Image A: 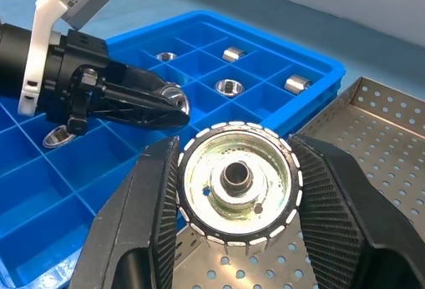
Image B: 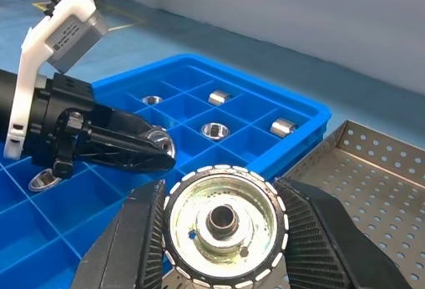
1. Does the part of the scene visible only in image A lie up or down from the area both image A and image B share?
Down.
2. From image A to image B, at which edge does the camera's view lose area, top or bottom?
Bottom.
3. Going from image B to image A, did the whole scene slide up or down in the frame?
Up.
